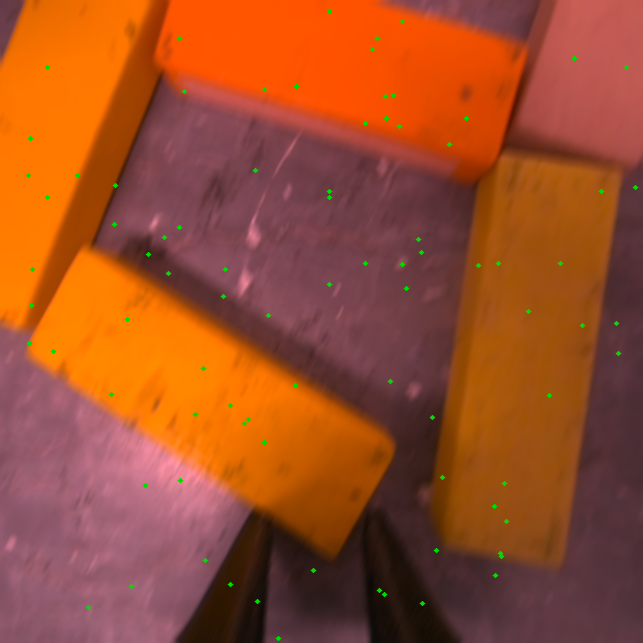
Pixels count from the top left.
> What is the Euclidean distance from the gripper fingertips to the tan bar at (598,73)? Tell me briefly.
Something like 124 mm.
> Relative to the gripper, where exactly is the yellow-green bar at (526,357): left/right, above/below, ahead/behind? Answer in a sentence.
The fingertips need to go 48 mm right, 43 mm up and 10 mm forward.
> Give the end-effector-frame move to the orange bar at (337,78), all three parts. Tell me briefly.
3 mm right, 98 mm up and 40 mm forward, gripper frame.
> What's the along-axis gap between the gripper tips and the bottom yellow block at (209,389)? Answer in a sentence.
The bottom yellow block at (209,389) is 6 mm ahead.
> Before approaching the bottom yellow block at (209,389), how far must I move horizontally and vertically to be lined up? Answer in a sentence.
Correction is 27 mm left and 37 mm up.
